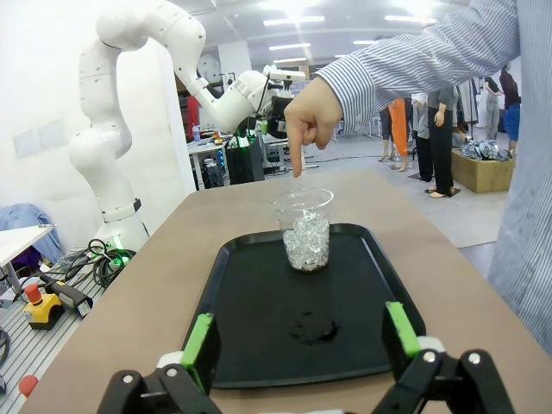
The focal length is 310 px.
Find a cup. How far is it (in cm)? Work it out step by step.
Position in the image: (303, 227)
Edges: (304, 189), (304, 270)
Apparent size = 270 - 189 = 81 px
Real size ~ 11.5 cm
Distance = focal length * real size / apparent size = 310 * 11.5 / 81 = 44.0 cm
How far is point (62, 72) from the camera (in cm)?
165.0
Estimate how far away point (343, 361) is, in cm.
27.5
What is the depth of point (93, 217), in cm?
206.6
